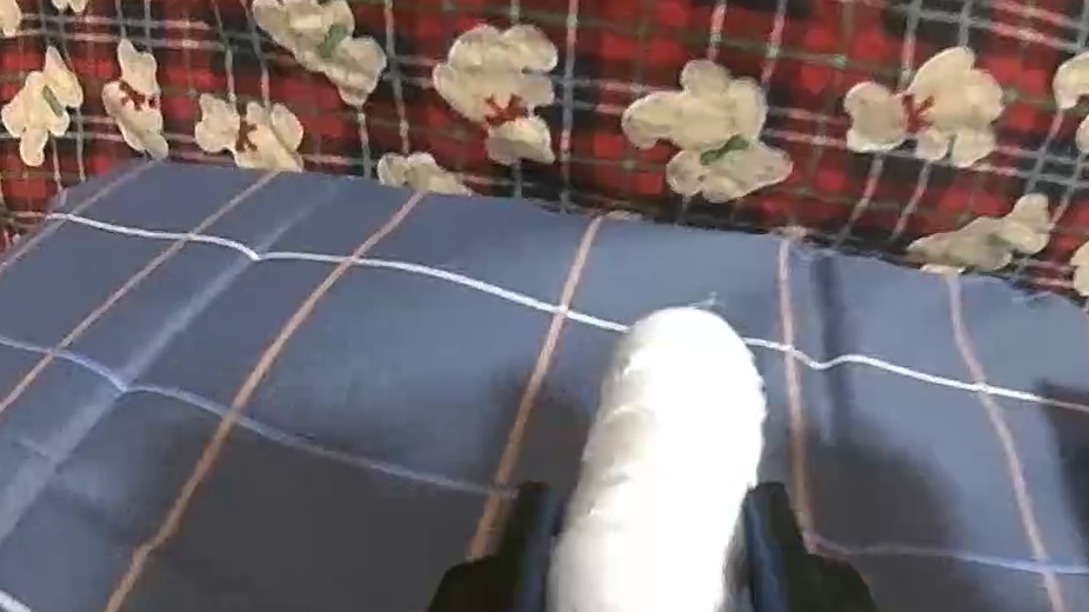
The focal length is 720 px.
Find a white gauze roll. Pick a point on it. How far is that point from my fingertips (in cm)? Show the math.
Where the fingertips would meet: pixel (650, 511), depth ≈ 13.1 cm
White gauze roll: pixel (674, 445), depth ≈ 11.7 cm
Ahead = object depth − fingertip depth = 11.7 − 13.1 = -1.4 cm
Right of the fingertips ≈ 0.4 cm
Down from the fingertips ≈ -1.5 cm
Total distance = √(ahead² + right² + down²) = √((-1.4)² + 0.4² + (-1.5)²) = 2.1 cm
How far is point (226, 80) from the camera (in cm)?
32.4
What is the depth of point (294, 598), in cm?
15.8
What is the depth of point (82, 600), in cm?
13.5
